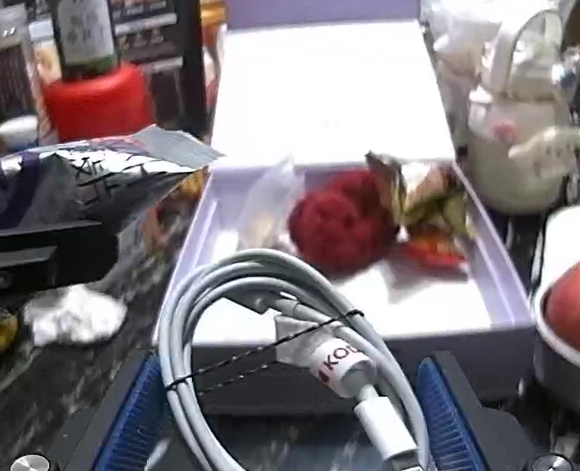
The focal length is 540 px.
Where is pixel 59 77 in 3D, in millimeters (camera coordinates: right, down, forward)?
(-233, -157, 496)

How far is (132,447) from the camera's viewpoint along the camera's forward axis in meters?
0.092

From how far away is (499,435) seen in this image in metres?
0.082

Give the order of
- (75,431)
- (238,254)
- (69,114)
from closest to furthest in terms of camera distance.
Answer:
(75,431) < (238,254) < (69,114)

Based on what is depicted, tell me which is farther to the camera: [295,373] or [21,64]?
[21,64]

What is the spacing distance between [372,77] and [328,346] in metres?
0.461

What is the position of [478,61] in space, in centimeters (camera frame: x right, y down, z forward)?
(20.7, -19.0, 54.9)

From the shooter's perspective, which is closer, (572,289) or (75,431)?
(75,431)

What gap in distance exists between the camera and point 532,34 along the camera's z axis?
417mm

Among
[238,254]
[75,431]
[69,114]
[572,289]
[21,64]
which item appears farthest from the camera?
[69,114]

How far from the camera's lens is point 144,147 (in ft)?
0.545

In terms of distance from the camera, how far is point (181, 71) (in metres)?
0.559

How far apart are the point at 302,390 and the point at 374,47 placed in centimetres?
39.4

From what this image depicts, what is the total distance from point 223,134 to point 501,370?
0.330m

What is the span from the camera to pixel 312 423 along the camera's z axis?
310 mm

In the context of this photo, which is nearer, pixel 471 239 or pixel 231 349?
pixel 231 349

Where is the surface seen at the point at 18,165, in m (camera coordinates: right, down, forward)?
(-0.081, -0.020, 0.147)

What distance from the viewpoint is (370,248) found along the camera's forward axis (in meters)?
0.424

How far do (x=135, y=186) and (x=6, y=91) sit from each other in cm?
32.5

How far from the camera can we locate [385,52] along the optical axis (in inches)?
21.71

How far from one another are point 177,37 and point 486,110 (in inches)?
12.79

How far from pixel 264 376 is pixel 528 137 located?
11.79 inches

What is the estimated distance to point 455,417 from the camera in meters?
0.091
